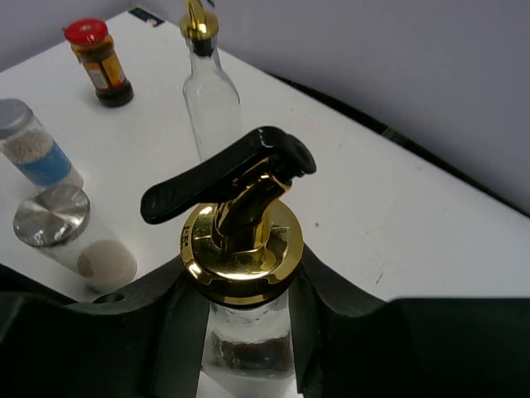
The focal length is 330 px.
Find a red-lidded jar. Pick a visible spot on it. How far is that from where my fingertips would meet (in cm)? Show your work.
Where the fingertips would meet: at (251, 240), depth ≈ 14.9 cm
Red-lidded jar: at (89, 37), depth ≈ 49.9 cm
Forward = object depth − fingertip depth = 49.9 − 14.9 = 35.0 cm
Right of the fingertips ≈ -26.8 cm
Down from the fingertips ≈ -27.5 cm
Distance = √(forward² + right² + down²) = √(35.0² + (-26.8)² + (-27.5)²) = 52.0 cm
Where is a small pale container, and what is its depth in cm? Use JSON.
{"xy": [55, 221], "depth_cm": 30.2}
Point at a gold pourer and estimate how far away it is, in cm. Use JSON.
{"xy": [242, 240], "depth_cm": 9.3}
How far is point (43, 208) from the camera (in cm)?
30.9
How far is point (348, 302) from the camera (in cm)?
7.2
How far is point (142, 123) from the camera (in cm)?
58.5
